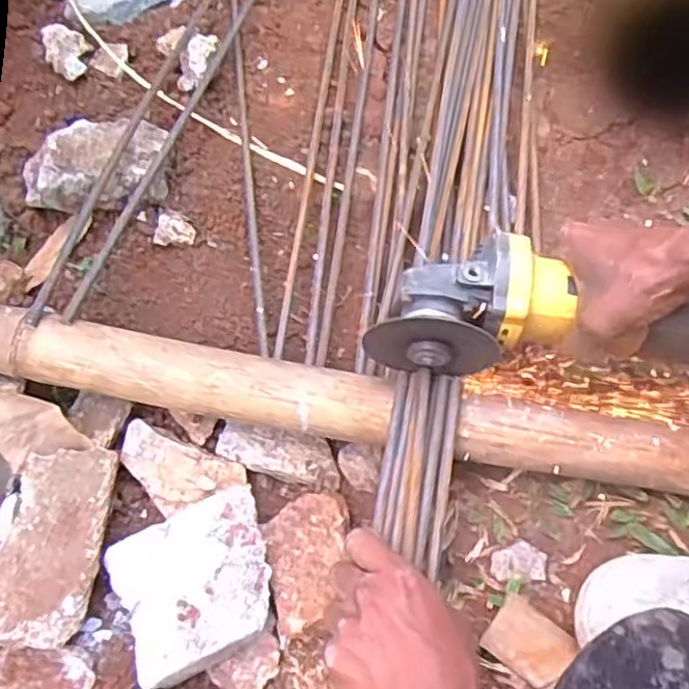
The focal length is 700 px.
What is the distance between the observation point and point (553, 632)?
462 mm

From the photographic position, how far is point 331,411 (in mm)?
485

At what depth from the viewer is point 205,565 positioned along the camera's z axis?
0.468m

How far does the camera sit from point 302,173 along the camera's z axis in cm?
63.8

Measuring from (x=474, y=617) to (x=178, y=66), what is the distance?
0.561m

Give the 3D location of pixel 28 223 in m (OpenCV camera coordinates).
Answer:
(-0.279, -0.107, 0.621)

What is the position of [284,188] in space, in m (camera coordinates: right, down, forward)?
(-0.054, -0.141, 0.633)

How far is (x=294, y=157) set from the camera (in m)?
0.643

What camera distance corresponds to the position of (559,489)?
51.8cm

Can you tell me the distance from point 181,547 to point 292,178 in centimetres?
33.5

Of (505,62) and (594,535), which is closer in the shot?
(594,535)

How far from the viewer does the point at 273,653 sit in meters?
0.484

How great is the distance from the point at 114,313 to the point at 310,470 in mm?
216

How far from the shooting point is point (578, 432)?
48.1 centimetres

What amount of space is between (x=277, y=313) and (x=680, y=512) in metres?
0.341

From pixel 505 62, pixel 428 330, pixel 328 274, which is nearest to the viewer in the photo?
pixel 428 330

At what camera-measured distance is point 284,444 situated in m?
0.527

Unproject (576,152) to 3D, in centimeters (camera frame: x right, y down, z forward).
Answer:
(21.6, -17.9, 65.4)

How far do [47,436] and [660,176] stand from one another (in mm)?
565

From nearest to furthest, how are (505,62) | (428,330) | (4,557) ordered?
(428,330), (4,557), (505,62)

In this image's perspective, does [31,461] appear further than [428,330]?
Yes

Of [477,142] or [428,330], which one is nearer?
[428,330]

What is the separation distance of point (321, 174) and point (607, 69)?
1.005ft
